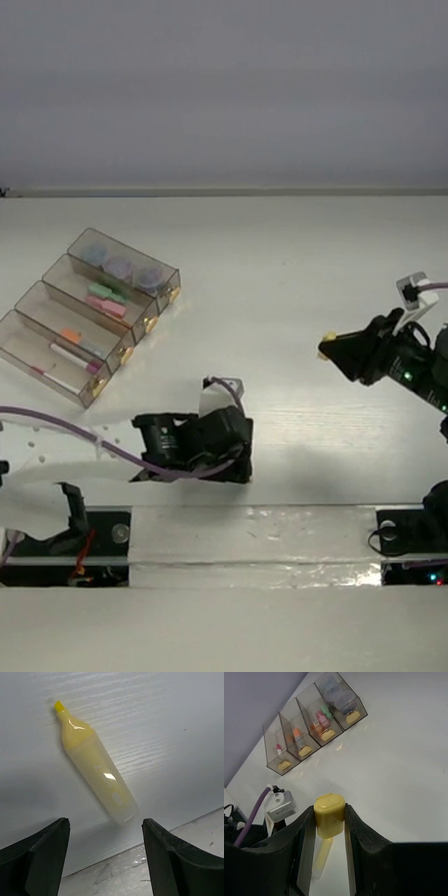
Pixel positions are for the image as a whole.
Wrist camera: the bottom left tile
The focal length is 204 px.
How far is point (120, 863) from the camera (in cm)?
20.0
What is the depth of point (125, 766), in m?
0.162
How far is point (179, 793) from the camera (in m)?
0.191
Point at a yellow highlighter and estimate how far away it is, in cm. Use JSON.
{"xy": [98, 765], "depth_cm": 15.0}
